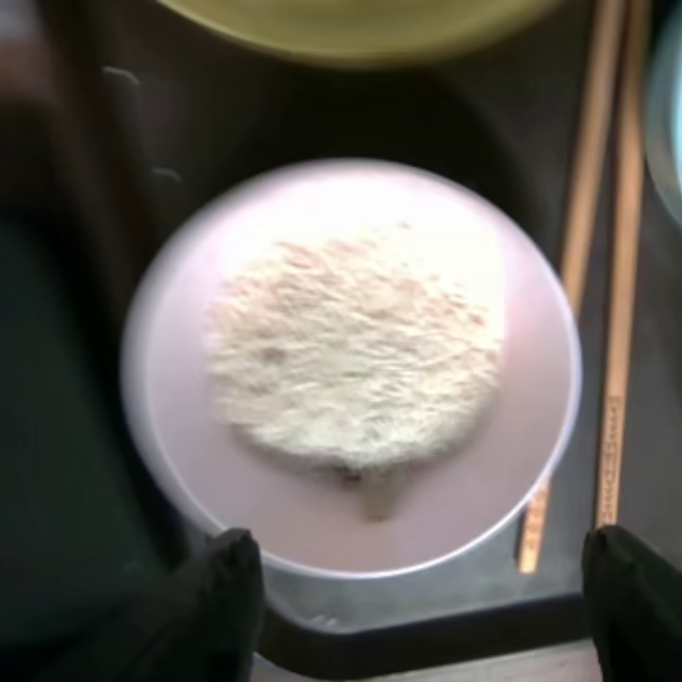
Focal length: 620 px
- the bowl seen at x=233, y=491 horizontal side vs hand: Left.
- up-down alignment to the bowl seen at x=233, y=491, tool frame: Down: 6 centimeters.
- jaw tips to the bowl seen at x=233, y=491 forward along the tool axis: 8 centimeters.
